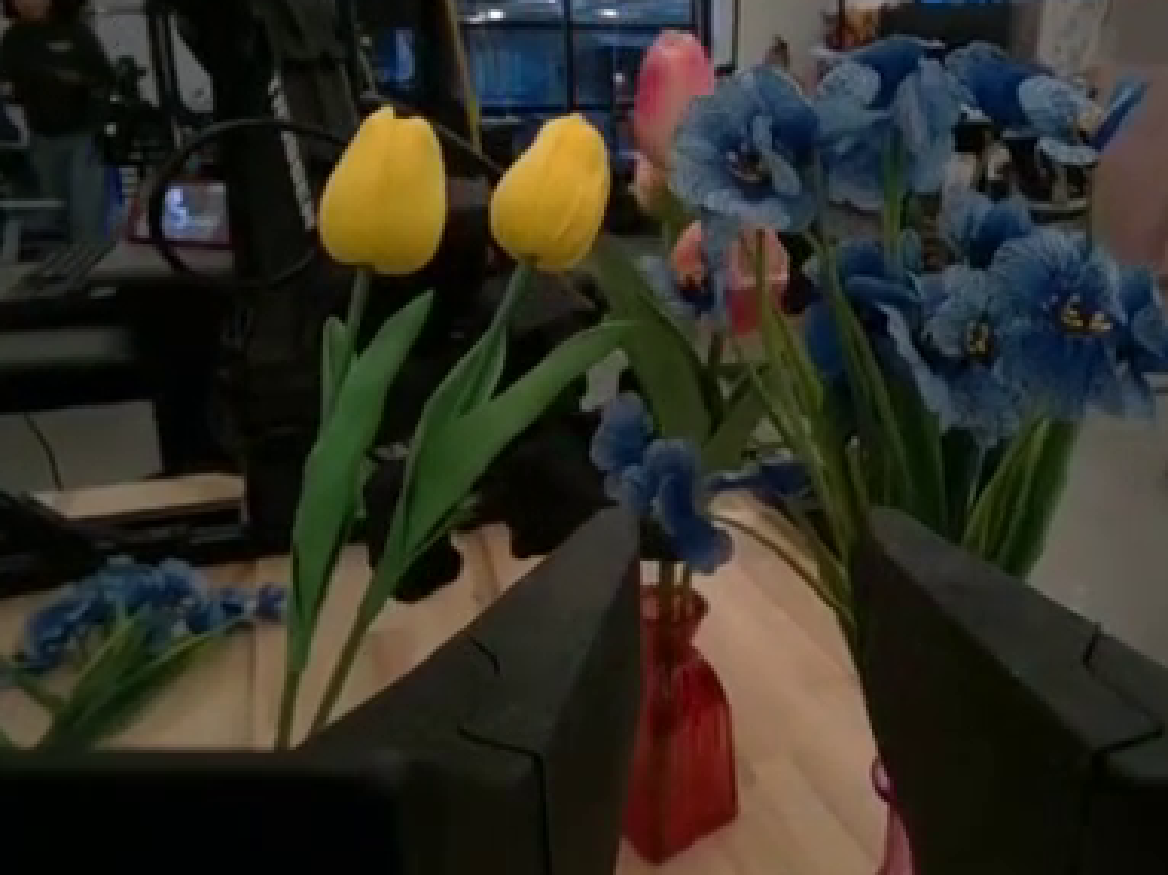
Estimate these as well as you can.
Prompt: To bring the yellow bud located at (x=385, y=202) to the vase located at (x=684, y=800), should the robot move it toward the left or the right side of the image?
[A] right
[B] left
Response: [A]

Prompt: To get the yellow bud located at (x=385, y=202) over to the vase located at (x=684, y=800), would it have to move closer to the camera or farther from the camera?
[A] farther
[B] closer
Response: [A]

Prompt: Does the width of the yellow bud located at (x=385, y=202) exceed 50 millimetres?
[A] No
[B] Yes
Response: [A]

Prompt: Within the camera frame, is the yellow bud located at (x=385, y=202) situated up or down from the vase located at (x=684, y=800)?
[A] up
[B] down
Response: [A]

